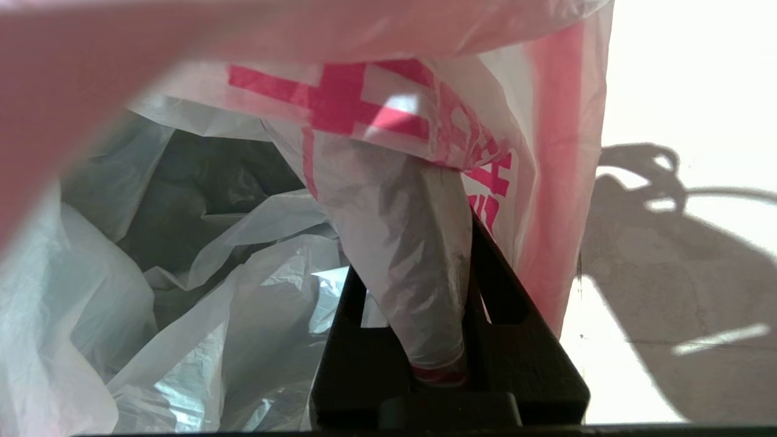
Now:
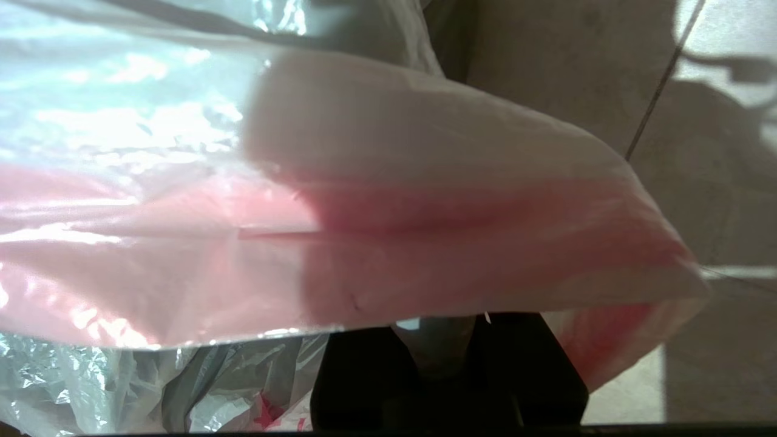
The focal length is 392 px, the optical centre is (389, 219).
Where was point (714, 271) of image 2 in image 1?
[699, 344]
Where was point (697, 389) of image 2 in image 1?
out of view
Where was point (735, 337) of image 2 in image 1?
[760, 410]
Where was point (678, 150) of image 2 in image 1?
[610, 242]
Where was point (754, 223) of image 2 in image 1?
[709, 289]
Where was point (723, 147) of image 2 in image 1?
[645, 231]
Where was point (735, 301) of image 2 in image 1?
[736, 370]
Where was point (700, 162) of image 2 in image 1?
[633, 248]
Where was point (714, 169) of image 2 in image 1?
[648, 251]
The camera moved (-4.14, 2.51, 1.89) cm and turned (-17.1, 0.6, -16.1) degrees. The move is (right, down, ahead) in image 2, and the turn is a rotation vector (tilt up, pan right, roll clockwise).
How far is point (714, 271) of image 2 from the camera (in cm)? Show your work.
Same point in image 1: (699, 344)
Lens distortion: small
With the camera's turn undone = (699, 344) rotated by (17.1, -0.6, 16.1) degrees = (642, 297)
Shift in x = 642 - 714 = -72 px
Pixels from centre = 642 - 389 = 253 px
Depth = (focal length * move right - pixels from centre * move ahead) / shift = (392 * (-4.14) - 253 * 1.89) / (-72) = (-1622.88 - 478.17) / (-72) = -2101.05 / (-72) = 29.2 cm
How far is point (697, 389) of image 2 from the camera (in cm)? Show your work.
Same point in image 1: out of view, so can't triangulate
Estimated depth ≈ 33.3 cm
